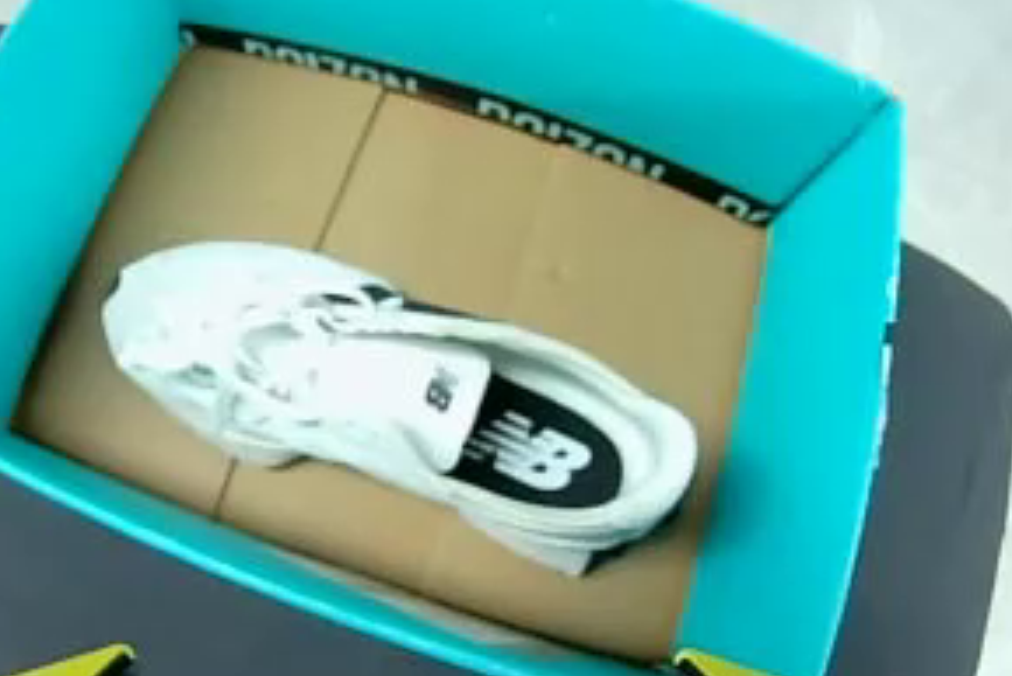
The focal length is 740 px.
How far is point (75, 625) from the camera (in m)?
0.377
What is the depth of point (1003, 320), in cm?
41.4
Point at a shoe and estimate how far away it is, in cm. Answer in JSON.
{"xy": [281, 355], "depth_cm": 30.4}
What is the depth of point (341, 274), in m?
0.353
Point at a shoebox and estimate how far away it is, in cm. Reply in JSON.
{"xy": [537, 138], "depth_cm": 42.0}
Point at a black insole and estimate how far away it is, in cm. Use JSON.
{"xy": [530, 450], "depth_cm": 34.1}
